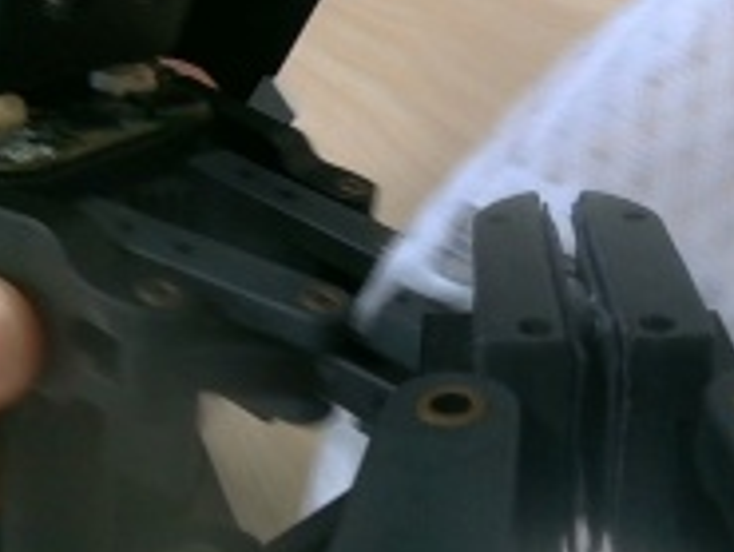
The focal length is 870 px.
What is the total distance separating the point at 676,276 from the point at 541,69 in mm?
178

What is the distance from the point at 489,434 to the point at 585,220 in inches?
1.55

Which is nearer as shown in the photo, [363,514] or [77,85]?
[363,514]

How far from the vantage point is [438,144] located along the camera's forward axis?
28.0 centimetres

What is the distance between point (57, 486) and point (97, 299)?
8.7cm

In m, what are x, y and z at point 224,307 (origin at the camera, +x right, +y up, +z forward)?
(-0.017, -0.004, 0.109)

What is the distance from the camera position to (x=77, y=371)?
0.112m

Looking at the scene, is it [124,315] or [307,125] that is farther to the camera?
[307,125]

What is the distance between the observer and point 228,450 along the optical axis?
1.065 feet

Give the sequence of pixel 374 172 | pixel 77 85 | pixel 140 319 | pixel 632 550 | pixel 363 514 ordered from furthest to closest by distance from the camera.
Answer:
pixel 374 172 → pixel 77 85 → pixel 140 319 → pixel 632 550 → pixel 363 514

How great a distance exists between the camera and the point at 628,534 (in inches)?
3.14

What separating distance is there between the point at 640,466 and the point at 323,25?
0.332 meters

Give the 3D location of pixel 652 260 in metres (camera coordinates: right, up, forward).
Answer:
(0.030, 0.002, 0.087)

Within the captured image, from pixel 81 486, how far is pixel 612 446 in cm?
12.6

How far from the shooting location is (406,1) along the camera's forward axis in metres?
0.327

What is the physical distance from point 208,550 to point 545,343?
32 millimetres

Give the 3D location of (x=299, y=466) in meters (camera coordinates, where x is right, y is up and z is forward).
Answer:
(-0.020, -0.060, 0.285)

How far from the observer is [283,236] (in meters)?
0.129

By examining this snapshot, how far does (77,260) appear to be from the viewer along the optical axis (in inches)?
4.06

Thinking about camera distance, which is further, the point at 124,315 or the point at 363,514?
the point at 124,315

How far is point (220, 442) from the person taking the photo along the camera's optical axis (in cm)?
33.1

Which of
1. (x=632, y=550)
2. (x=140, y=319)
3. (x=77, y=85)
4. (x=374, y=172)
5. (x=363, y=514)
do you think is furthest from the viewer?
(x=374, y=172)

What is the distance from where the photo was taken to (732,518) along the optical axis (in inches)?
2.48
